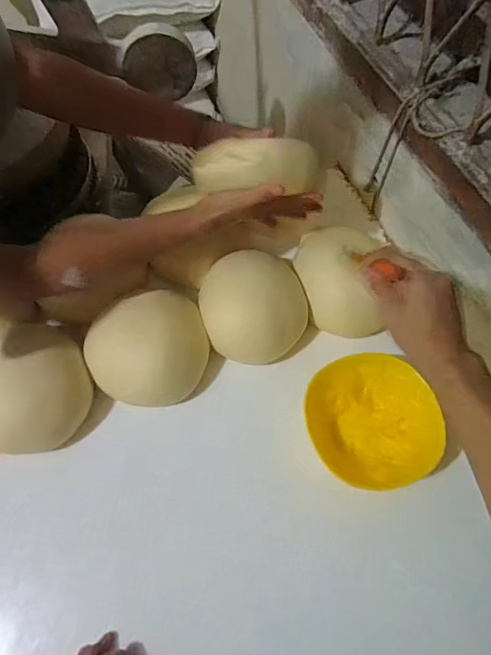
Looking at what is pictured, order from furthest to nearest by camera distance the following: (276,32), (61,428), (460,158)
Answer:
(276,32)
(61,428)
(460,158)

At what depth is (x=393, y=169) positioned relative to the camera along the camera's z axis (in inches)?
25.61

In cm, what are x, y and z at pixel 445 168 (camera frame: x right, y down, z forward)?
(25.1, -20.0, 54.3)

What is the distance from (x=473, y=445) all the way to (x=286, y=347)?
0.896 feet

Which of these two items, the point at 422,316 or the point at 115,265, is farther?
the point at 115,265

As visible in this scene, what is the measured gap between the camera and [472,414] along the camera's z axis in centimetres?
40.4

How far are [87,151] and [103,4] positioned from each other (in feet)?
1.64

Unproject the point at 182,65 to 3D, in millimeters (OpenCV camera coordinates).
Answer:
(-104, -433, 715)

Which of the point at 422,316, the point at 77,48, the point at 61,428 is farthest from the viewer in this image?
the point at 77,48

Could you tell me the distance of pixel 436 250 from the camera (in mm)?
623

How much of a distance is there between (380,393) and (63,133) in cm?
69.6

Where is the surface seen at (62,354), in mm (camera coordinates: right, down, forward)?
(-234, 33, 574)

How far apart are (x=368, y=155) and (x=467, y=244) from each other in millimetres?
238

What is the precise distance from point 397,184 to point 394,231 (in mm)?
85

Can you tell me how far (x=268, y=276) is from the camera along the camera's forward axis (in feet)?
1.97

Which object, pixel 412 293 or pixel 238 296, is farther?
pixel 238 296

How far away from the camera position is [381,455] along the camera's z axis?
1.874ft

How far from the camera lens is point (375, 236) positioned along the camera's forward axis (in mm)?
746

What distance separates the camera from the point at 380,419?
58.3cm

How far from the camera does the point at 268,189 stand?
522mm

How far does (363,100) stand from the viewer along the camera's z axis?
66.3 centimetres

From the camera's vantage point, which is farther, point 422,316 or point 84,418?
point 84,418

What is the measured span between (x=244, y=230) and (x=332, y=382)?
289mm
